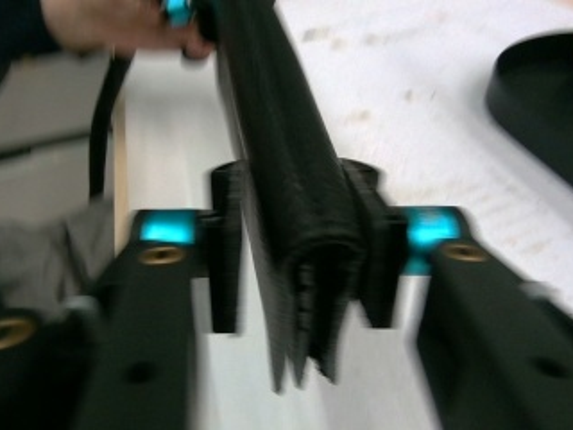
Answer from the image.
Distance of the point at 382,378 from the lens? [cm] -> about 19.4cm
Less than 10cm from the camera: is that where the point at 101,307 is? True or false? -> true
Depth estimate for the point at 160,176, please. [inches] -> about 12.2in
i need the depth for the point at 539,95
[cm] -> about 34.3cm
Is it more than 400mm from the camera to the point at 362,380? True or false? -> false
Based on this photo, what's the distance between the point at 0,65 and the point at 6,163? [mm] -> about 1229mm
